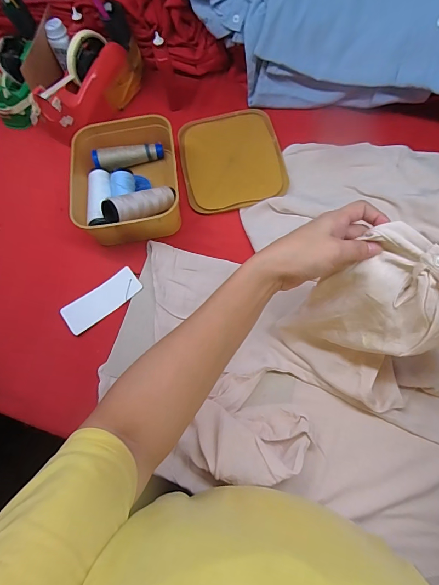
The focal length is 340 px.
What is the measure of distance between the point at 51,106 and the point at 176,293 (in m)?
0.38

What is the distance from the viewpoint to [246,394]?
437mm

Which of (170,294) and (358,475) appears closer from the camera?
(358,475)

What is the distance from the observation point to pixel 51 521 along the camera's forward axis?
20.5cm

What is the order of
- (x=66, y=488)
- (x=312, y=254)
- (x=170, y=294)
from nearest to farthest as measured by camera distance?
(x=66, y=488), (x=312, y=254), (x=170, y=294)

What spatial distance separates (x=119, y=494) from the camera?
244 mm

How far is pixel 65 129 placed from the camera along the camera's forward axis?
0.58 meters

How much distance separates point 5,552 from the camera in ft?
0.60

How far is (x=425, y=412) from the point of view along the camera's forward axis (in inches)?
16.49

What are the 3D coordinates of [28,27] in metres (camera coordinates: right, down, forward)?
(-0.359, -0.497, 0.628)

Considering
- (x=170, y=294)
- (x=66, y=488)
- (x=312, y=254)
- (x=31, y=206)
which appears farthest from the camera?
(x=31, y=206)

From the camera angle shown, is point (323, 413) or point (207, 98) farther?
point (207, 98)

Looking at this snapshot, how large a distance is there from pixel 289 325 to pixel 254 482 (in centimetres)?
18.9

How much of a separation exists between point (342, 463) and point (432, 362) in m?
0.17

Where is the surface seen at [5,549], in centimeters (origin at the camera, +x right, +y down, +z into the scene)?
(-11.8, 14.2, 18.4)

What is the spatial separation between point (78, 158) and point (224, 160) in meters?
0.24

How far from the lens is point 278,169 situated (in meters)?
0.56

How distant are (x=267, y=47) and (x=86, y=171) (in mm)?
348

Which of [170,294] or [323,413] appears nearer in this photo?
[323,413]

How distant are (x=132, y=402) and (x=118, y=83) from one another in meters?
0.59

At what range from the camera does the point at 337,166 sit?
544 mm

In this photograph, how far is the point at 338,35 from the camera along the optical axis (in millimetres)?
513

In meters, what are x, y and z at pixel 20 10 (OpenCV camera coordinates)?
(-0.361, -0.511, 0.606)
